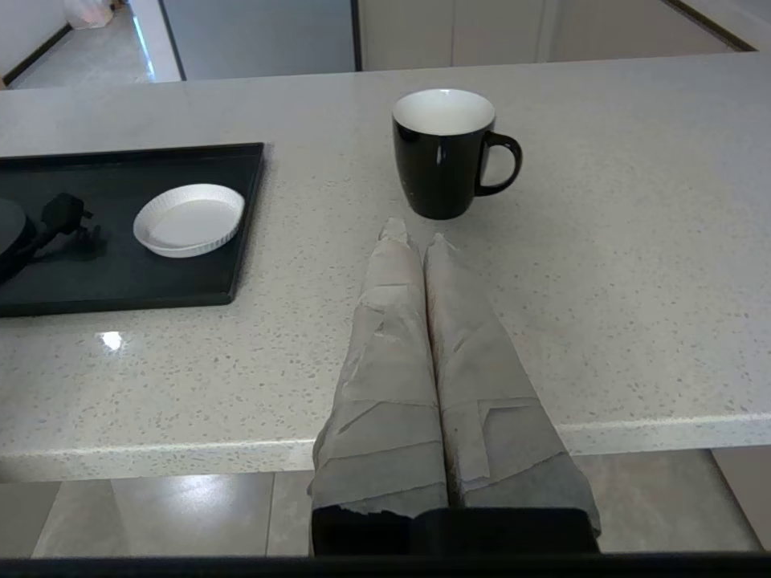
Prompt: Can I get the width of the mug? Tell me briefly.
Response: 9.1cm or so.

